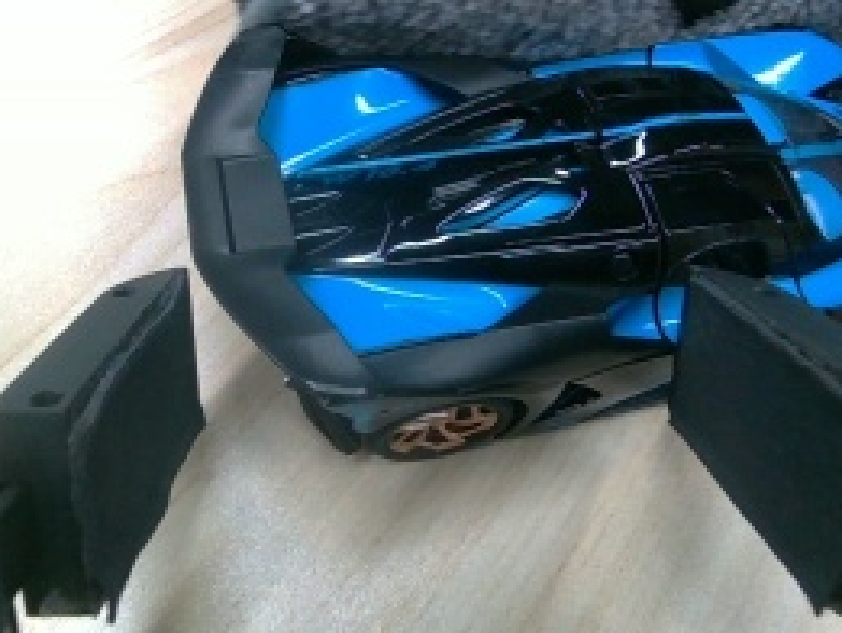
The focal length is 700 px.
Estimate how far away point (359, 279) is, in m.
0.09
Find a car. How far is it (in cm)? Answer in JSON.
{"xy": [462, 211], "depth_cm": 10.4}
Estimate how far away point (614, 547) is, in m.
0.11
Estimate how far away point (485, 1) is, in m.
0.12
